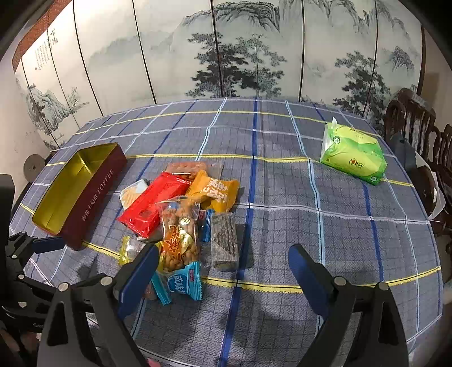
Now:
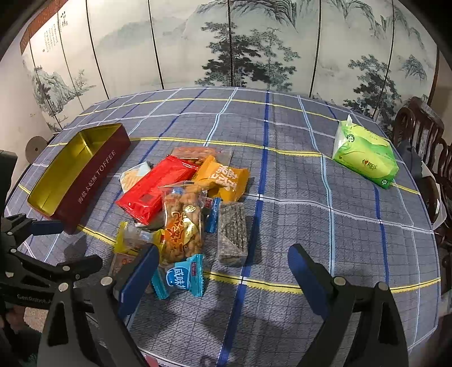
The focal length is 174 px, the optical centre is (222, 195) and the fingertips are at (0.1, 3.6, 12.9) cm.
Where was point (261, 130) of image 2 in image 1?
[249, 140]
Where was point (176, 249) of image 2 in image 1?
[175, 259]
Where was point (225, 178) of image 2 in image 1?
[216, 191]
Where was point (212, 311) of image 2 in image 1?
[211, 312]
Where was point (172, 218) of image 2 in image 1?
[169, 231]
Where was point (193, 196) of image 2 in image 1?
[187, 210]
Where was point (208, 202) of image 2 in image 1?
[201, 214]
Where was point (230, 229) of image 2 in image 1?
[222, 237]
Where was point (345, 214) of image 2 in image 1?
[334, 214]
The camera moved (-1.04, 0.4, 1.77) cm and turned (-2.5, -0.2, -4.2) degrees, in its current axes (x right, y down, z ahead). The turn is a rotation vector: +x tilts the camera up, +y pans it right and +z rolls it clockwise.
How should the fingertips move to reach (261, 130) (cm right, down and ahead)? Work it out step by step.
In image 1: (249, 140)
Lens distortion: small
Corrected for the turn = (249, 140) rotated by (2.5, 0.2, 4.2) degrees = (254, 134)
Parallax in x = 254 - 261 = -7 px, too small to triangulate
Depth ≈ 32.3 cm
Right of the camera ≈ 7.7 cm
Down from the camera ≈ -12.9 cm
Offset = (right, down, depth) - fingertips = (7.7, -12.9, 32.3) - (0.1, 3.6, 12.9) = (7.6, -16.5, 19.4) cm
Between the fingers? no
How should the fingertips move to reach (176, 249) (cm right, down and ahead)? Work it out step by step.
In image 1: (175, 259)
Lens distortion: small
Corrected for the turn = (175, 259) rotated by (2.5, 0.2, 4.2) degrees = (172, 247)
Parallax in x = 172 - 176 = -4 px, too small to triangulate
Depth ≈ 16.4 cm
Right of the camera ≈ -4.6 cm
Down from the camera ≈ 5.4 cm
Offset = (right, down, depth) - fingertips = (-4.6, 5.4, 16.4) - (0.1, 3.6, 12.9) = (-4.7, 1.8, 3.5) cm
Between the fingers? no
